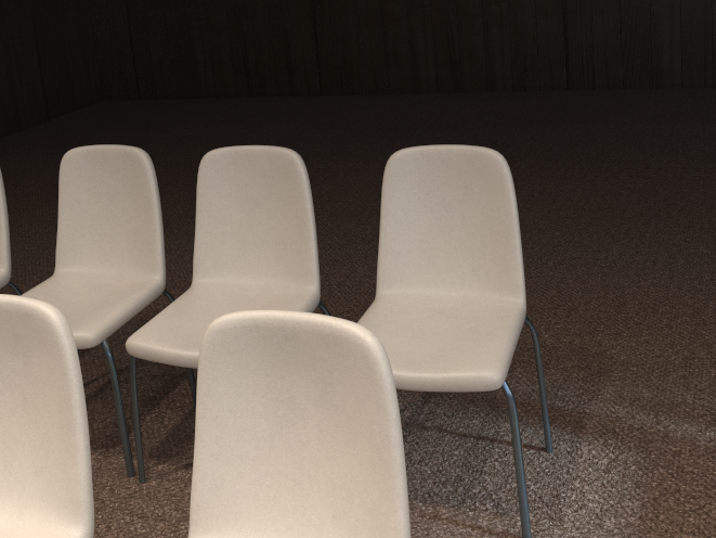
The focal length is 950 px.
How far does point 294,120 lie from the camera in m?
7.44

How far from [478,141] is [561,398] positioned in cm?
338

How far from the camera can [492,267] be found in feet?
9.00

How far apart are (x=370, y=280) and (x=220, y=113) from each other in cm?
421

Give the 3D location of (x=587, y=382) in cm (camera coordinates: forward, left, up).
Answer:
(325, -75, -36)

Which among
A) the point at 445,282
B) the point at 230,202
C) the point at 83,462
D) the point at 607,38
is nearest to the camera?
the point at 83,462

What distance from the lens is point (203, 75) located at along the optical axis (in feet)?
28.4

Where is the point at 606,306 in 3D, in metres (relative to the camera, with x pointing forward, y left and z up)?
(3.78, -0.95, -0.13)

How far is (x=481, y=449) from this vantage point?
9.64 ft

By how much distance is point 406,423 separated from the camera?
122 inches

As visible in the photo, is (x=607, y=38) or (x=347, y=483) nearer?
(x=347, y=483)

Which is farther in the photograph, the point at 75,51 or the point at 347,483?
the point at 75,51

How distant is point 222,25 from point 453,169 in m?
6.16

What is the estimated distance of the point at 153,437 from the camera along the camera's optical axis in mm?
3141

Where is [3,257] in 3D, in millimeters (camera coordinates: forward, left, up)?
(3301, 1241, 37)

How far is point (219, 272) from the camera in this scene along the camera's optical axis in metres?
3.03

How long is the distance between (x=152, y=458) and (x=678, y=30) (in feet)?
18.5

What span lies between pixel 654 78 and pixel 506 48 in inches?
45.6

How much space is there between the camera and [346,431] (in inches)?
68.1

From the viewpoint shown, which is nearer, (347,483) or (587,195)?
(347,483)

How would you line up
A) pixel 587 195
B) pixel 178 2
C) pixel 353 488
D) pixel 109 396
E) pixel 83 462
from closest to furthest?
pixel 353 488 < pixel 83 462 < pixel 109 396 < pixel 587 195 < pixel 178 2

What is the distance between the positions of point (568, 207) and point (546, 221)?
0.24 m

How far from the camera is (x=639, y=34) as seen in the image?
722cm
